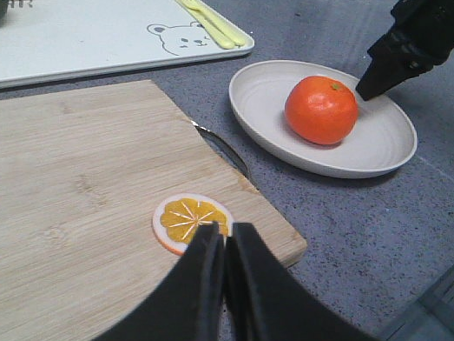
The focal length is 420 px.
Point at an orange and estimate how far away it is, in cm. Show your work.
Position in the image: (321, 110)
Opposite edges: (290, 94), (353, 125)
Apparent size = √((353 - 290)² + (125 - 94)²) = 70 px
Real size ≈ 7.0 cm
Depth = focal length × real size / apparent size = 420 × 7.0 / 70 = 42.0 cm
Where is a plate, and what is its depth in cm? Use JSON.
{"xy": [381, 142], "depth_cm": 46.0}
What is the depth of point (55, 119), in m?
0.359
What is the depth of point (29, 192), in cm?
29.5
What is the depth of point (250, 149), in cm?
41.1
